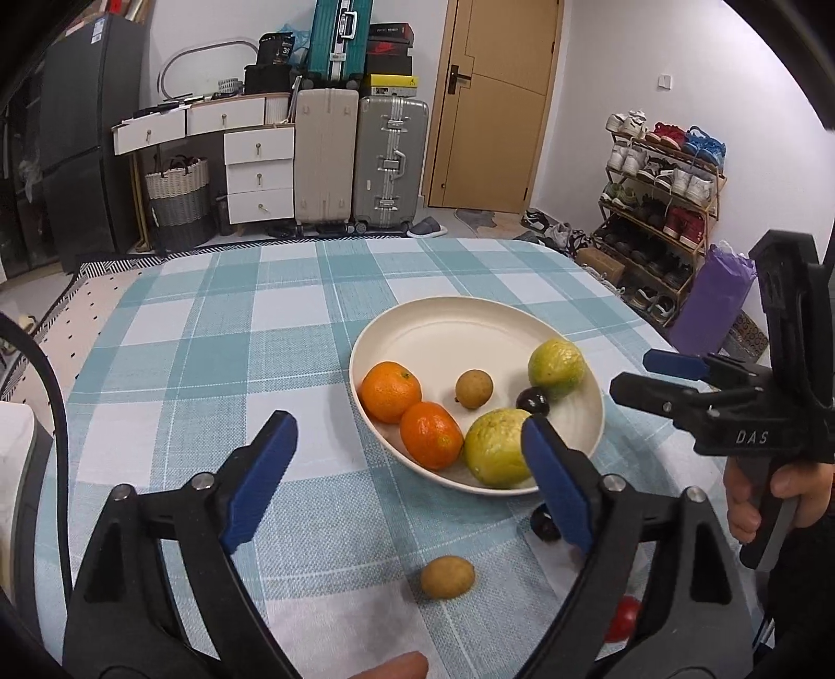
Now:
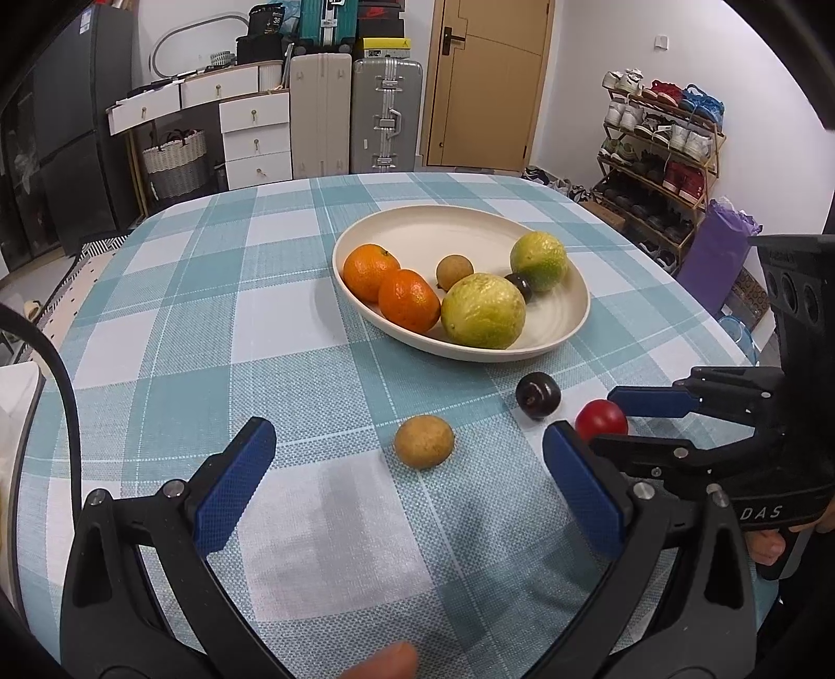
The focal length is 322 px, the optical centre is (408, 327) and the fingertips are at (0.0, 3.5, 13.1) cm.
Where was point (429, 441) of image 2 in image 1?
[452, 579]
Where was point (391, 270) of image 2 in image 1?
[413, 399]
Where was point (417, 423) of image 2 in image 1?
[442, 566]
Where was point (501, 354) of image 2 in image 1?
[521, 492]
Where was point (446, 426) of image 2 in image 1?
[469, 566]
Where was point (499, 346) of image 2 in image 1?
[520, 482]
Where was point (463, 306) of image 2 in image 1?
[489, 452]
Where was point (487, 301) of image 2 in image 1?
[513, 449]
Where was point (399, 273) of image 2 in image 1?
[422, 407]
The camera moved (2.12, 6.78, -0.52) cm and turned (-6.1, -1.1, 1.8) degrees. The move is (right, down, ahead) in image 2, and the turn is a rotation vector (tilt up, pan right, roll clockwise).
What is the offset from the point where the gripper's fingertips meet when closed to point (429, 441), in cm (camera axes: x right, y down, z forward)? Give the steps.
Match in image 1: (452, 579)
Lens distortion: too large to triangulate
Depth ≈ 15.1 cm
Right of the camera ≈ 1.0 cm
Down from the camera ≈ 5.6 cm
Offset = (right, down, depth) − fingertips = (1.0, 5.6, 15.1) − (0.0, 3.5, 13.1) = (1.0, 2.1, 2.0) cm
Between the fingers? no
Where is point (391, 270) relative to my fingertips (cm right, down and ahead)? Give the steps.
Match in image 1: (413, 399)
Lens distortion: small
Corrected for the turn = (413, 399) rotated by (6.1, 1.1, -1.8) degrees = (421, 363)
Parallax in y = 363 − 270 = 93 px
Pixels from centre = 363 − 327 = 36 px
Depth = (focal length × move down − pixels from centre × move ahead) ÷ parallax = (322 × 6.78 − 36 × (-0.52)) ÷ 93 = (2183.16 − (-18.72)) ÷ 93 = 2201.88 ÷ 93 = 23.7 cm
Right of the camera = (x − centre x) × depth ÷ focal length = (391 − 408) × 23.7 ÷ 322 = -1.3 cm
Down from the camera = (y − centre y) × depth ÷ focal length = (270 − 327) × 23.7 ÷ 322 = -4.2 cm
Offset = (right, down, depth) − fingertips = (-1.3, -4.2, 23.7) − (0.0, 3.5, 13.1) = (-1.3, -7.7, 10.6) cm
Between the fingers? no
